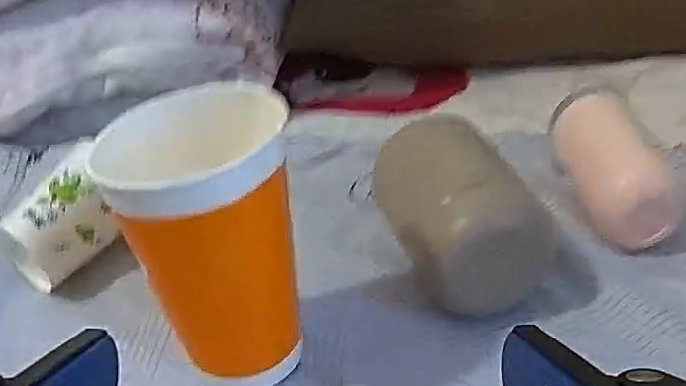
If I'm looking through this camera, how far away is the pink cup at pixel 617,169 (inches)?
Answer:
It's 12.1 in away.
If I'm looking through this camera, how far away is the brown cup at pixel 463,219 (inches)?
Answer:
It's 11.0 in away.
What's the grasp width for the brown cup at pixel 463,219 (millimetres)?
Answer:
The brown cup at pixel 463,219: about 66 mm.
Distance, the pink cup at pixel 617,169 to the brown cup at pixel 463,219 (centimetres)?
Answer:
The distance is about 10.1 cm.
